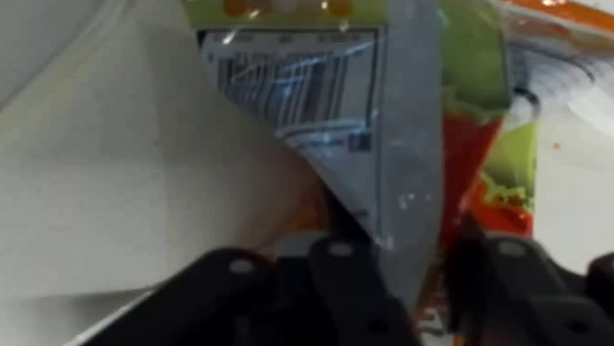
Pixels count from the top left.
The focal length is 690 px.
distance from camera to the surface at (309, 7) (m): 0.16
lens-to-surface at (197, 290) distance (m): 0.11
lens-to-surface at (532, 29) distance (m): 0.17
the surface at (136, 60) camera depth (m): 0.18
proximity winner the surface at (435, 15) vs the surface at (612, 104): surface at (435, 15)
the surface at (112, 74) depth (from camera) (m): 0.18
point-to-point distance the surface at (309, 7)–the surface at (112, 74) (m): 0.06
